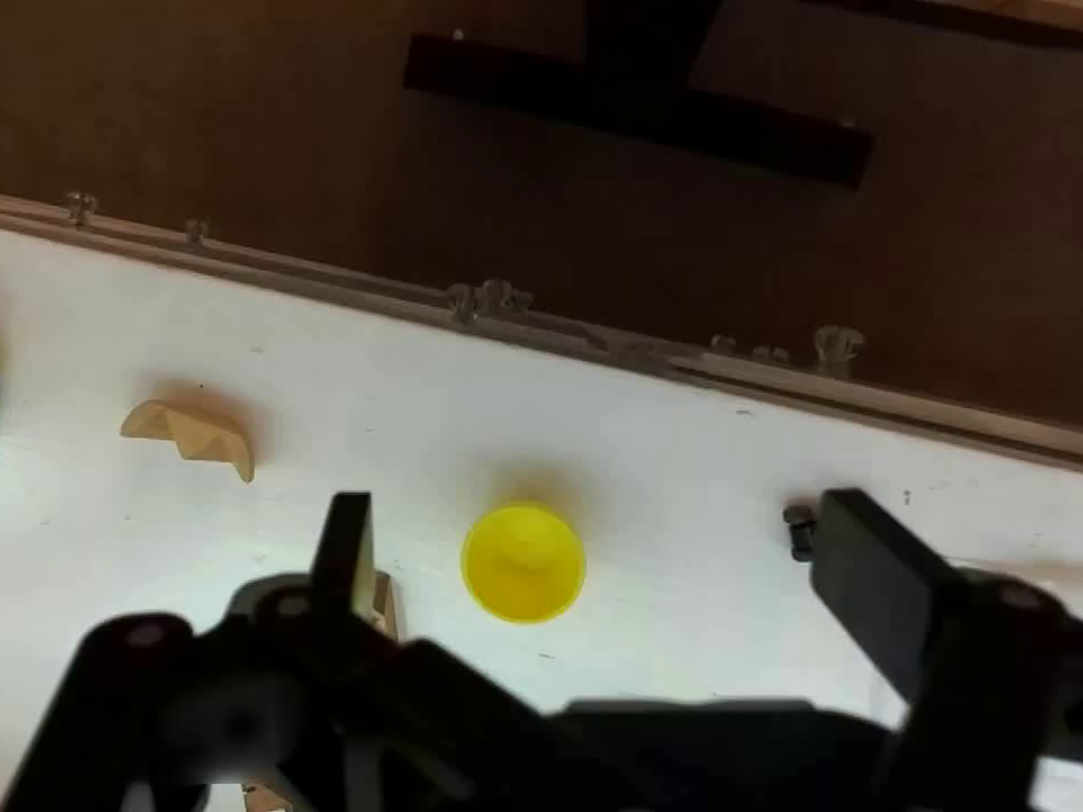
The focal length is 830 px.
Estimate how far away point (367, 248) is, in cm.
114.2
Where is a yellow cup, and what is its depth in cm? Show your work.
Position in the image: (520, 548)
Opposite edges: (479, 520), (566, 607)
Size in the image = √((566 - 479)² + (607 - 520)²) = 123 px
Physical size ≈ 5.9 cm
Depth = focal length × physical size / size in the image = 830 × 5.9 / 123 = 39.8 cm
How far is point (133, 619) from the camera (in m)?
0.109
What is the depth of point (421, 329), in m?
0.414
